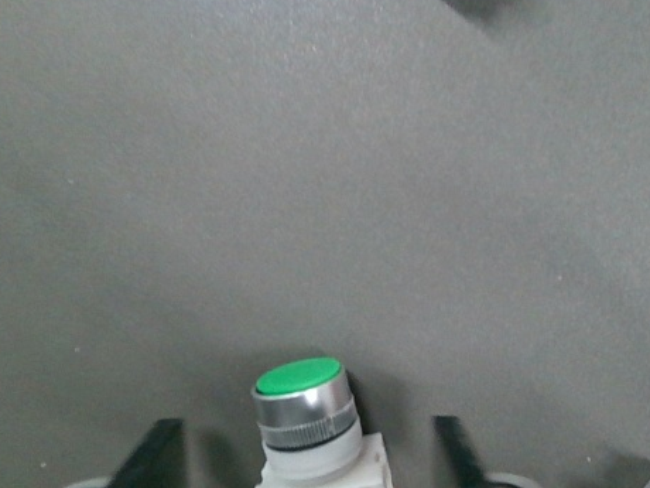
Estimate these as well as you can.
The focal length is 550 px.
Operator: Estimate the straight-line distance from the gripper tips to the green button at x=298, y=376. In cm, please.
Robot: around 3.4 centimetres
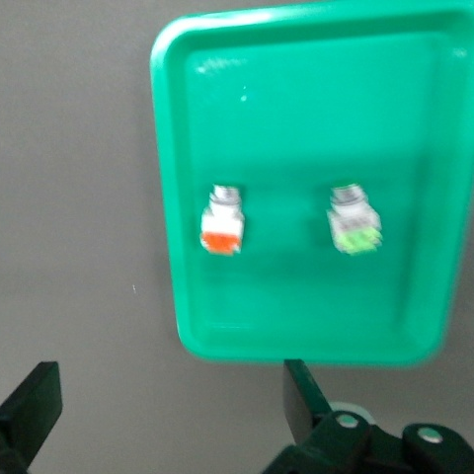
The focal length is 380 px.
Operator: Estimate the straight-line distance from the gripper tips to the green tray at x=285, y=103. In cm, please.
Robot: around 26.5 centimetres
